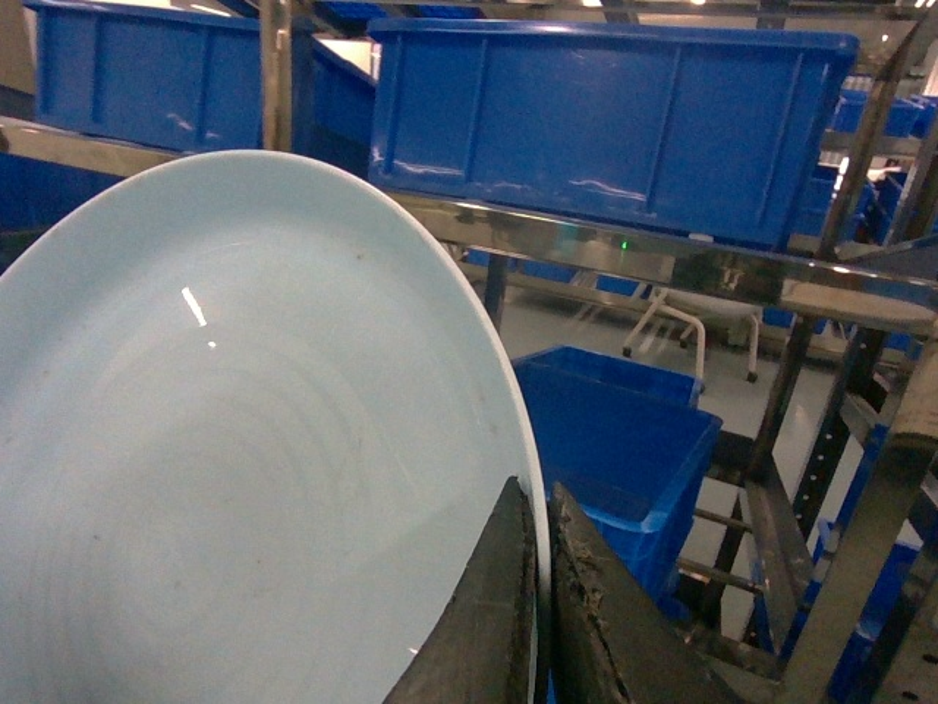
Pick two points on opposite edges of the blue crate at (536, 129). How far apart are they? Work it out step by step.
True size ≈ 44.9 cm
Edge pixels: (376, 123), (818, 141)
Size in the image = √((818 - 376)² + (141 - 123)²) = 442 px
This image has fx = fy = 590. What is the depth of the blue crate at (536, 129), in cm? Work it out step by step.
Depth = focal length · true size / size in the image = 590 · 44.9 / 442 = 59.9 cm
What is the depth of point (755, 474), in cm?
119.9
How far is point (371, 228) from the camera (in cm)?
11.5
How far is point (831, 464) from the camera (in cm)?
112.3
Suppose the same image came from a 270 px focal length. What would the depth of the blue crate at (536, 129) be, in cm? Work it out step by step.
Depth = focal length · true size / size in the image = 270 · 44.9 / 442 = 27.4 cm
